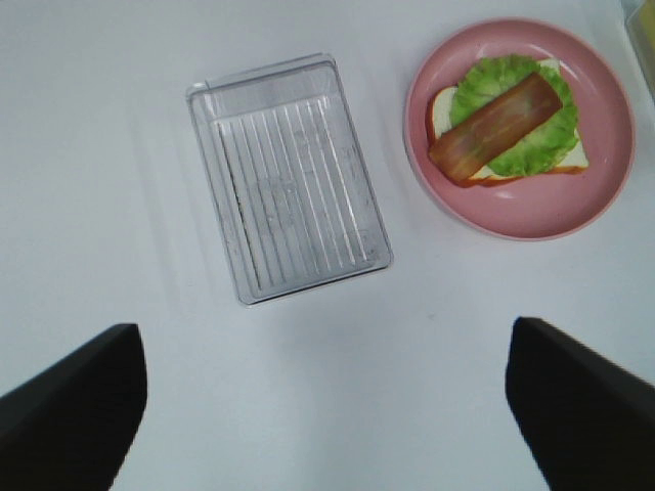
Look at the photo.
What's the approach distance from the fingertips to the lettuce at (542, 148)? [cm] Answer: 34.7cm
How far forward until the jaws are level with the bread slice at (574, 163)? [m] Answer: 0.345m
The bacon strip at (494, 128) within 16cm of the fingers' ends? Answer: no
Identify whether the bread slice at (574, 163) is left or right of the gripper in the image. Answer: right
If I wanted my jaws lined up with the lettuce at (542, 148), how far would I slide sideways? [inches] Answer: right 7.9in
